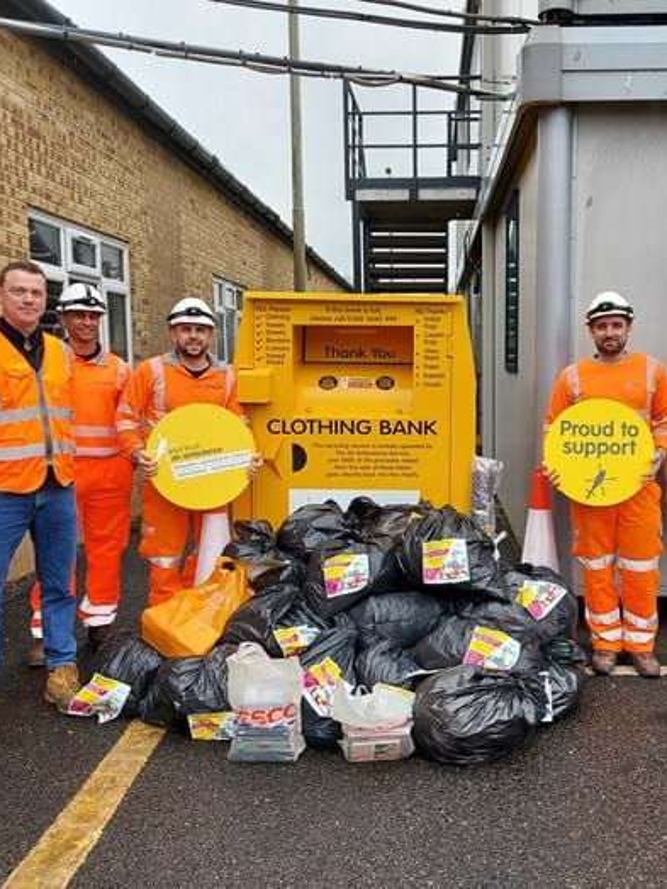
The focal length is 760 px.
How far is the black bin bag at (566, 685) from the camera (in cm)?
329.9
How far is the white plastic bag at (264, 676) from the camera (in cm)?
290.6
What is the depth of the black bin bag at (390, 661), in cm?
312.3
